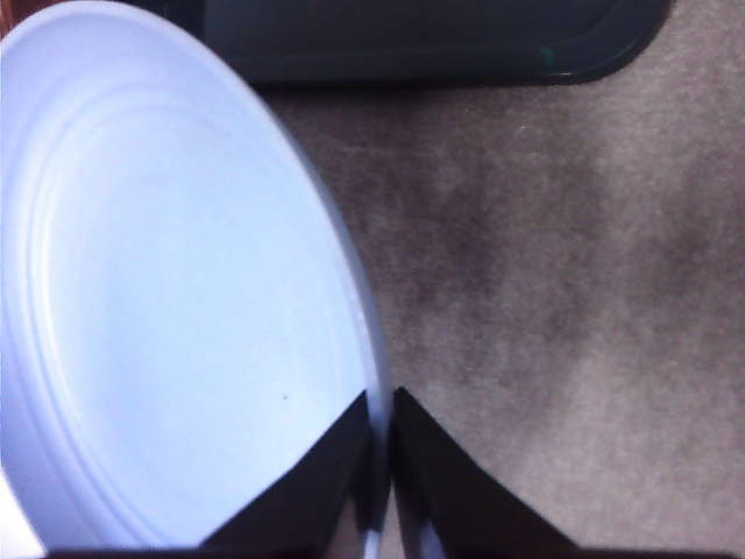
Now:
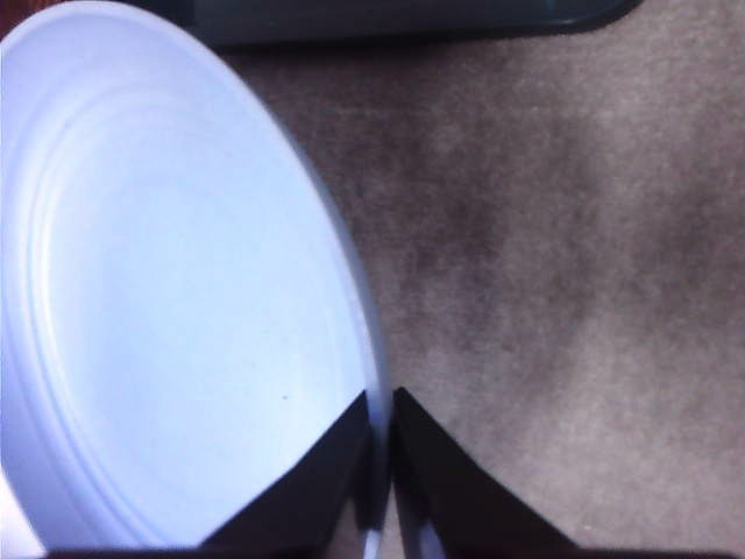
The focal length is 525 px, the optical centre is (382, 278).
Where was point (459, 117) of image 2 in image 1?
[460, 159]
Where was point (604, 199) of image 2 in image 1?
[599, 243]
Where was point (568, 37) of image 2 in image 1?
[566, 88]
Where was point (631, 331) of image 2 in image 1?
[625, 371]
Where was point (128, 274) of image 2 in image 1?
[136, 304]
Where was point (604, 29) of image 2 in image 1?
[600, 82]
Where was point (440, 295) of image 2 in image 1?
[440, 330]
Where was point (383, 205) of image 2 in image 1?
[386, 241]
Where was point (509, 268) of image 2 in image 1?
[507, 306]
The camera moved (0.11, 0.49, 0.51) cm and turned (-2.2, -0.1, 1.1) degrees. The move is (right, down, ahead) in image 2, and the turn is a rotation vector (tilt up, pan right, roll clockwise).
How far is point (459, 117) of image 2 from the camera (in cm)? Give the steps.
Same point in image 1: (460, 159)
Lens distortion: small
Without the rotation = (460, 159) rotated by (2.2, 0.1, -1.1) degrees = (459, 136)
Parallax in y = 136 - 117 = 19 px
Pixels from centre = 136 - 278 = -142 px
Depth = (focal length * move down - pixels from centre * move ahead) / parallax = (525 * 0.49 - (-142) * 0.51) / 19 = (257.25 - (-72.42)) / 19 = 329.67 / 19 = 17.4 cm
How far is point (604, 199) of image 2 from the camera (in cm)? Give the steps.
Same point in image 1: (599, 243)
Lens distortion: small
Without the rotation = (599, 243) rotated by (2.2, 0.1, -1.1) degrees = (600, 218)
Parallax in y = 218 - 199 = 19 px
Pixels from centre = 218 - 278 = -60 px
Depth = (focal length * move down - pixels from centre * move ahead) / parallax = (525 * 0.49 - (-60) * 0.51) / 19 = (257.25 - (-30.6)) / 19 = 287.85 / 19 = 15.2 cm
